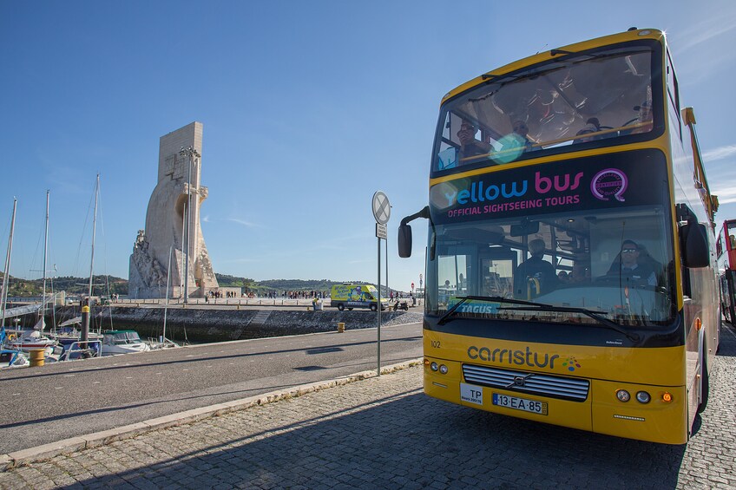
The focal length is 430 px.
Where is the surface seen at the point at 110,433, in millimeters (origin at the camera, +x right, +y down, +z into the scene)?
(-2629, 1924, 4426)

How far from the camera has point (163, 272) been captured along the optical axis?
60.2m

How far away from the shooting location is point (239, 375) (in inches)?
329

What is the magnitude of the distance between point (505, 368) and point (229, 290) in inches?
2385

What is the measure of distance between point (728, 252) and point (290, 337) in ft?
55.0

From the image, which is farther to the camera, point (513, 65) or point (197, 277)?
point (197, 277)

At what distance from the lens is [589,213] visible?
3865mm

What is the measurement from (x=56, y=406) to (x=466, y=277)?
596 cm

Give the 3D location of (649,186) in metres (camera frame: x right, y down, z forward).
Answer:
(2.36, -0.49, 3.64)

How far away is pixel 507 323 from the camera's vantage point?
161 inches

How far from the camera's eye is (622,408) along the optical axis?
3479mm

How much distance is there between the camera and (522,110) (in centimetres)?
472

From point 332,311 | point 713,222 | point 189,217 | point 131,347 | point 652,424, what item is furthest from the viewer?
point 189,217

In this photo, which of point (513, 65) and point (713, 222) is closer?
point (513, 65)

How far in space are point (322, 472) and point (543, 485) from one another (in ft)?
5.98

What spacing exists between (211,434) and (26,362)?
16274 mm

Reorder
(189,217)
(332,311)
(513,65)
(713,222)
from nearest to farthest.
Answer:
(513,65) < (713,222) < (332,311) < (189,217)

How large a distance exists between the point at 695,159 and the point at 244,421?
282 inches

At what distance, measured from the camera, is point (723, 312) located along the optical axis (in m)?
23.6

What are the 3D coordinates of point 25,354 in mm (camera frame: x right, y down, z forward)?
(-16636, 5313, 21047)

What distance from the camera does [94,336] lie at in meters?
24.0

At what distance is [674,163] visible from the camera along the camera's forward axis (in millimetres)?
3959

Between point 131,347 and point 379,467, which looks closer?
point 379,467
